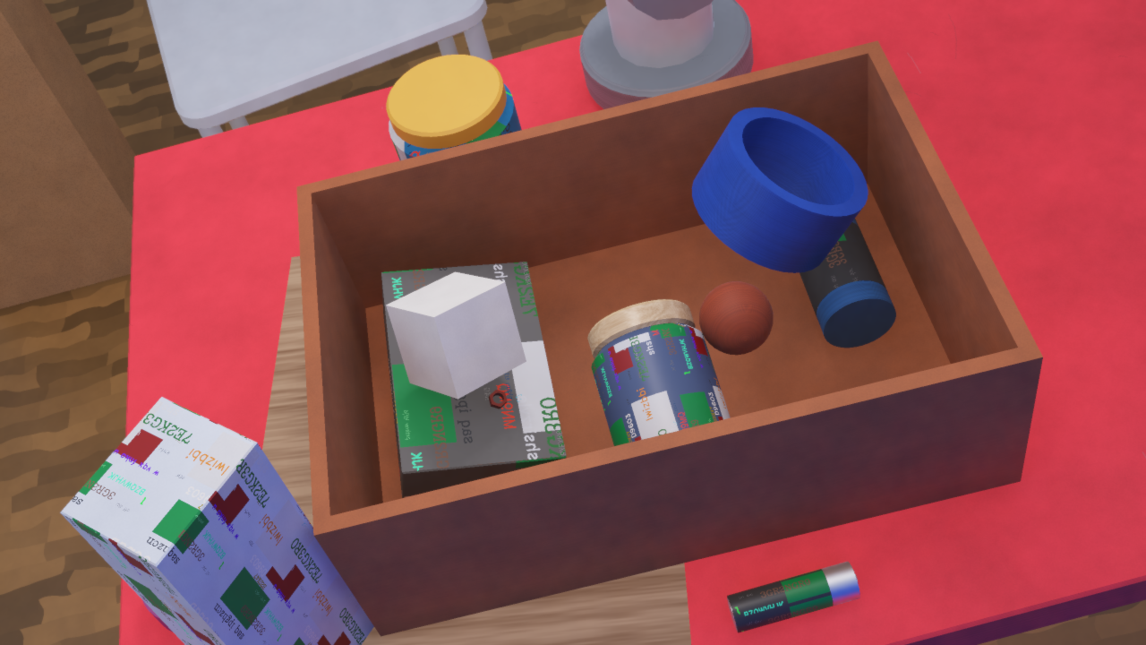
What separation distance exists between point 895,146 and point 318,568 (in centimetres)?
42.7

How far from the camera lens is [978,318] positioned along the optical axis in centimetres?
71.6

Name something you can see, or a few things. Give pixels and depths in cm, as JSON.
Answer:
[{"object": "battery", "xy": [793, 597], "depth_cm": 70.3}]

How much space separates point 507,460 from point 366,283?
0.673 ft

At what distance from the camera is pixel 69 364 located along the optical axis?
6.868 feet

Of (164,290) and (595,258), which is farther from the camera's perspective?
(164,290)

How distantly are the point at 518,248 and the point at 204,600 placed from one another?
360 mm

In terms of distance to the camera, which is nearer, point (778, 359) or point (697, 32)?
point (778, 359)

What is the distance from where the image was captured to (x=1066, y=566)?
0.708m

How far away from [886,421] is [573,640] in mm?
215

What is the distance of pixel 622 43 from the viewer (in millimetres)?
968

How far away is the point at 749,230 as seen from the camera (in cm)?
75.6

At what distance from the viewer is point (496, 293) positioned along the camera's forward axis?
29.34 inches

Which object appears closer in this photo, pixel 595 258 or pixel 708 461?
pixel 708 461

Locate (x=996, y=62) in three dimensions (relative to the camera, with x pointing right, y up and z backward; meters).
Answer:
(0.313, 0.192, -0.959)

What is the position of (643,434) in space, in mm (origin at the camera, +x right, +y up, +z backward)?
(39, -62, -712)

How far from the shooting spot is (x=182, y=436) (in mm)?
618

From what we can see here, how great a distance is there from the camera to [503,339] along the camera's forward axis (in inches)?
29.65
